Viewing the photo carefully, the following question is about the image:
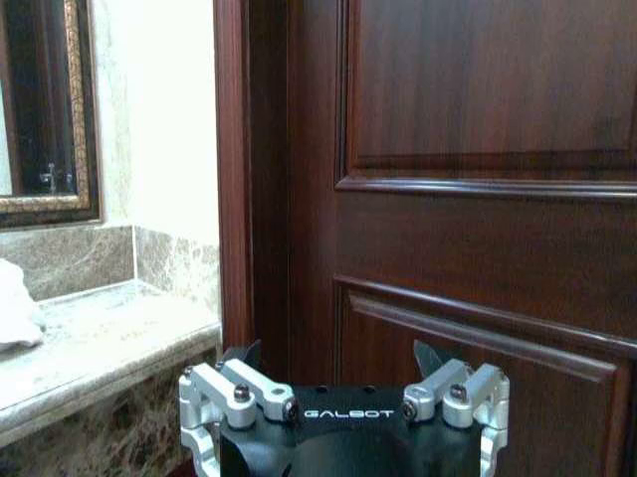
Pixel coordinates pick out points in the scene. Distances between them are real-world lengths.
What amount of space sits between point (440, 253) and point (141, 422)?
527 millimetres

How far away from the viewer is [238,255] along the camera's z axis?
1.901 feet

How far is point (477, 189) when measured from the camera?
437 mm

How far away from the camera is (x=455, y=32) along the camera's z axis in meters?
0.436

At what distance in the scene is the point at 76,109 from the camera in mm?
691

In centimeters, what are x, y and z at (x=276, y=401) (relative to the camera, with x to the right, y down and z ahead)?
(-1.6, 4.2, 11.4)

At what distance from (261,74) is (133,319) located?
0.420 meters

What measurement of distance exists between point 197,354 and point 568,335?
56.8 centimetres

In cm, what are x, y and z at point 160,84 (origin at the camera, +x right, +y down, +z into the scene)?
(-36.5, -27.6, 73.0)

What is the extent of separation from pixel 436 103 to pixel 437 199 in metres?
0.102

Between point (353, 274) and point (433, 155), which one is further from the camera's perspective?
point (353, 274)

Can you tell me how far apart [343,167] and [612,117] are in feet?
1.144

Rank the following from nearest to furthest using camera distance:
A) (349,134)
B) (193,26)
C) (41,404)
1. (41,404)
2. (349,134)
3. (193,26)

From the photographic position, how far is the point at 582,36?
35.9 cm

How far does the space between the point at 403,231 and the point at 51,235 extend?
72.6 centimetres

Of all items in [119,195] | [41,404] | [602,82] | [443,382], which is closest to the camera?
[443,382]

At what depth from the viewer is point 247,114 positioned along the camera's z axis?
549 millimetres

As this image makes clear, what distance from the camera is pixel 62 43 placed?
0.675 m

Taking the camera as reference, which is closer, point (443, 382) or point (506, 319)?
point (443, 382)

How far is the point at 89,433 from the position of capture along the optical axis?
474 mm

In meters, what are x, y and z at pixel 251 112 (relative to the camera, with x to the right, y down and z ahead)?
(-0.120, -0.172, 0.553)

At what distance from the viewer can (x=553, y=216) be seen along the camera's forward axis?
0.387 m

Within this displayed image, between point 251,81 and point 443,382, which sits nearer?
point 443,382
